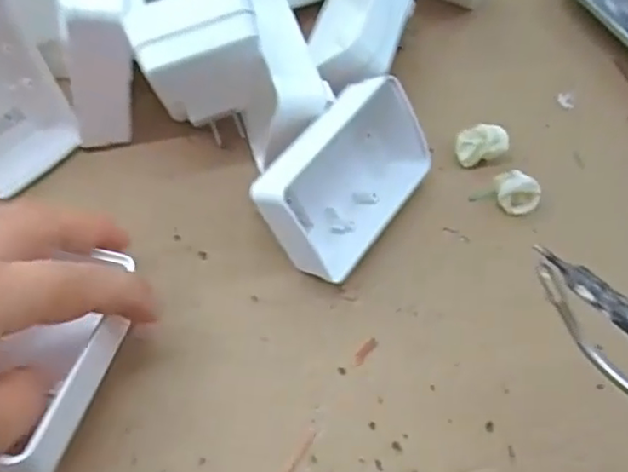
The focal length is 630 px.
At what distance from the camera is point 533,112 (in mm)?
361

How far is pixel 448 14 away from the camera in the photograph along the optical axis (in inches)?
15.75

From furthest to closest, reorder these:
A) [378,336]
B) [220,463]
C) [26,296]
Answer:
[378,336] > [220,463] > [26,296]

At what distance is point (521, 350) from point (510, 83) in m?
0.17

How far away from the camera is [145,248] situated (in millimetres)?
300

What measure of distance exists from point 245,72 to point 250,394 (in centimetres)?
15.0

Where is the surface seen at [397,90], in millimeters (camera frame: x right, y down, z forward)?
(39, -68, 295)

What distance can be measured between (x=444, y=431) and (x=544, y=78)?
8.76 inches

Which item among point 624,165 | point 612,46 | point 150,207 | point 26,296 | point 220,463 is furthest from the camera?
point 612,46

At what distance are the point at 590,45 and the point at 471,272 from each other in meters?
0.18

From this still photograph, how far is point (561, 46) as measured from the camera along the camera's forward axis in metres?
0.39

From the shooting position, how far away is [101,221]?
10.05 inches

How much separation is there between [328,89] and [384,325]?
115 millimetres

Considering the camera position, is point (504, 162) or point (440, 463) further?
point (504, 162)

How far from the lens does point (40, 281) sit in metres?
0.20

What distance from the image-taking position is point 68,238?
0.803 ft

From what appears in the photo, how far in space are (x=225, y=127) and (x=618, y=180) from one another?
0.21 m

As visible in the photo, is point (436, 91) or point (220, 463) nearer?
point (220, 463)

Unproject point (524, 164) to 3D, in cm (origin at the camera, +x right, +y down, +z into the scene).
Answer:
(11.3, -3.9, 33.9)

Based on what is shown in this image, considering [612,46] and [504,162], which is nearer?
[504,162]

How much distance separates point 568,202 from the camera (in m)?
0.33

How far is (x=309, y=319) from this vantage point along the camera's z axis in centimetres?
28.5

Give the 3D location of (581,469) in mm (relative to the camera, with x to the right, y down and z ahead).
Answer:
(110, 96, 258)
